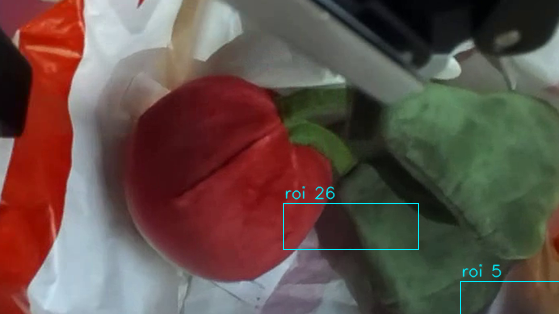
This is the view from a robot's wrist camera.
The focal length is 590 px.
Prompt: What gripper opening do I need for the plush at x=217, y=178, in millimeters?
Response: Around 66 mm.

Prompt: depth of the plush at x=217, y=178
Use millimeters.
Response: Around 205 mm.

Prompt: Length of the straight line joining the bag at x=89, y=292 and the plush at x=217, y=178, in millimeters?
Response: Around 62 mm.

